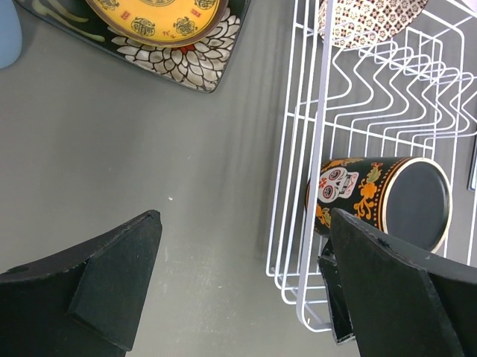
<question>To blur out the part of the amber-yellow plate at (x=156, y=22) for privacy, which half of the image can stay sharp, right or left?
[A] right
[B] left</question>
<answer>A</answer>
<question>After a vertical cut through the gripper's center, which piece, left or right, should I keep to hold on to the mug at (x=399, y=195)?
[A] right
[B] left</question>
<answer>A</answer>
